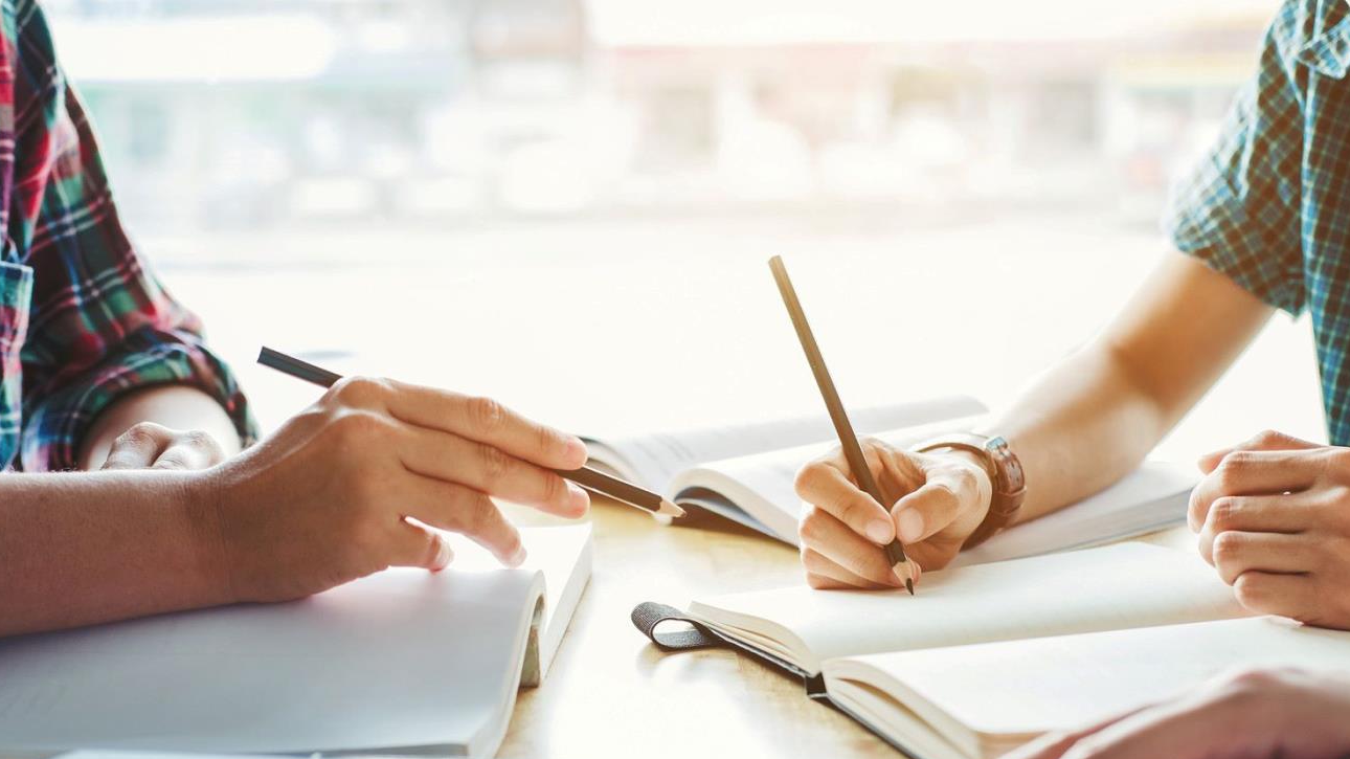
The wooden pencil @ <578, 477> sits 33.8 inches from the camera.
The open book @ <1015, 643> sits 30.7 inches from the camera.
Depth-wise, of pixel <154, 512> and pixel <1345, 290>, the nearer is pixel <154, 512>.
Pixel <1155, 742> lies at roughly 24.1 inches from the camera.
